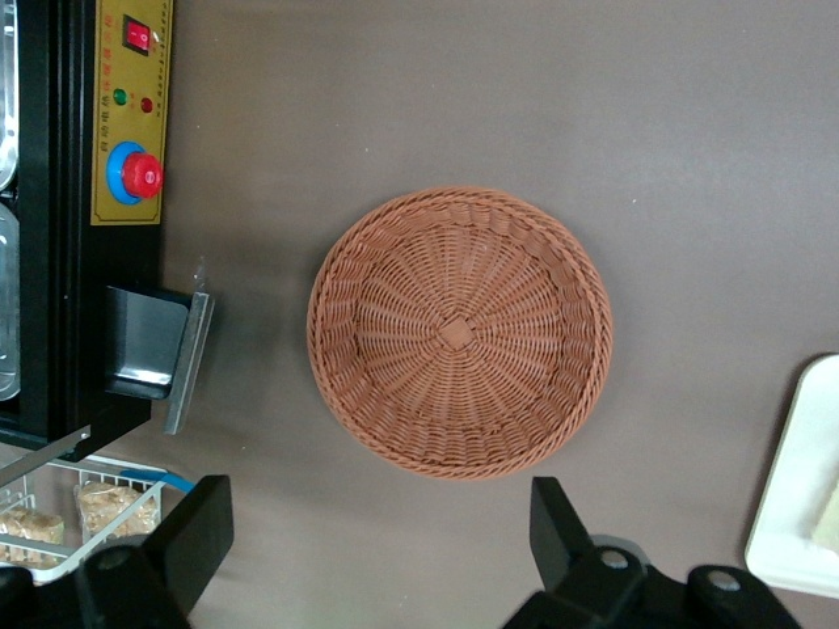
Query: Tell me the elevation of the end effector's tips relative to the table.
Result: 0.382 metres
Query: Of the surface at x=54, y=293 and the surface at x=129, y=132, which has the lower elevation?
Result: The surface at x=129, y=132
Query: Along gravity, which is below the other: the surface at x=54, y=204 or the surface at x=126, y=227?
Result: The surface at x=126, y=227
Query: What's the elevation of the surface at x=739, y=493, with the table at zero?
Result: 0.000 metres
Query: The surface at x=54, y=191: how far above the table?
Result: 0.140 metres
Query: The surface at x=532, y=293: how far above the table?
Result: 0.017 metres
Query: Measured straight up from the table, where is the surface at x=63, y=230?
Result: 0.138 metres
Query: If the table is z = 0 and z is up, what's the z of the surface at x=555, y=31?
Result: 0.000 metres
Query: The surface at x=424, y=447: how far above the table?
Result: 0.038 metres
